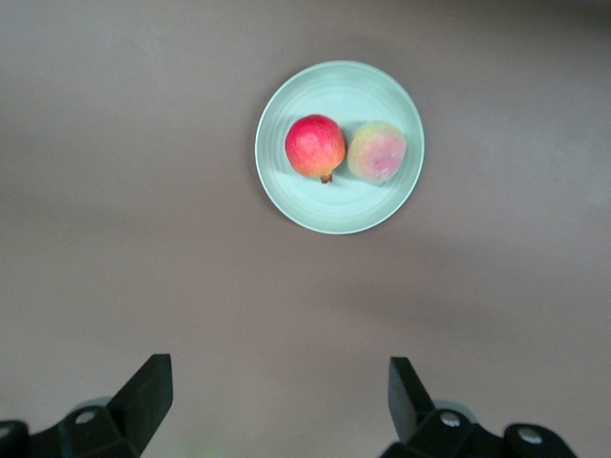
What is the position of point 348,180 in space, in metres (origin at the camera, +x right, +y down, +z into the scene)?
(0.058, -0.070, 0.522)

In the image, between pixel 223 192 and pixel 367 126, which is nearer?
pixel 367 126

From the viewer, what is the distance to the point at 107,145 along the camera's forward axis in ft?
1.673

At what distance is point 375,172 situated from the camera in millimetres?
463

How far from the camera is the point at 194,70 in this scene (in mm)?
488

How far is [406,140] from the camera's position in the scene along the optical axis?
19.75 inches

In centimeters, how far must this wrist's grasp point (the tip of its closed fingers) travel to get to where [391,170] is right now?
35.2

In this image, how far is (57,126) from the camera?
50.4 centimetres

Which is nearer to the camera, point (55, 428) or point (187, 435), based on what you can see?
point (55, 428)

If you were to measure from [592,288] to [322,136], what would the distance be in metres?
0.483

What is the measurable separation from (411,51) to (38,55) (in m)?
0.491

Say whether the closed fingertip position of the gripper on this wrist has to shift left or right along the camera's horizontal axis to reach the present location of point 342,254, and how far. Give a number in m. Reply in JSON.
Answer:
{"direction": "right", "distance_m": 0.062}

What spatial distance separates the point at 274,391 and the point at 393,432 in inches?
8.49

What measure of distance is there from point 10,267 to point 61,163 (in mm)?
183

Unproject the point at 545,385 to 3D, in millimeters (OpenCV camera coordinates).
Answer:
(389, 255, 599)

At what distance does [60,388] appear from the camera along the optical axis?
599 mm

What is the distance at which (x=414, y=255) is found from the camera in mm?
549

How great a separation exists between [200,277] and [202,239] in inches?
2.30

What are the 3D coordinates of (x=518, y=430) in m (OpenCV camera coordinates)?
(0.057, 0.054, 0.098)

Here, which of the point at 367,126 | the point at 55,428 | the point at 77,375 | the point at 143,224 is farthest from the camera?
the point at 77,375

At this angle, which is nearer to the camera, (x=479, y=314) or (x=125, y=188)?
(x=125, y=188)

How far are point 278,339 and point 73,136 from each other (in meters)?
0.416

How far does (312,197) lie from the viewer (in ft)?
1.725

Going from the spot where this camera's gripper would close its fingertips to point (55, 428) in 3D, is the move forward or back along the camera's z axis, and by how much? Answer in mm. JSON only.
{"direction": "back", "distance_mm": 57}

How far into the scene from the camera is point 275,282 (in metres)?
0.558

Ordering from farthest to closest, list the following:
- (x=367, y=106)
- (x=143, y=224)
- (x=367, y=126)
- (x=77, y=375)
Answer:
(x=77, y=375) > (x=143, y=224) > (x=367, y=106) > (x=367, y=126)

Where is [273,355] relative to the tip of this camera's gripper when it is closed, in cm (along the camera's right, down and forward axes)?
(-4.4, 13.8, 42.1)
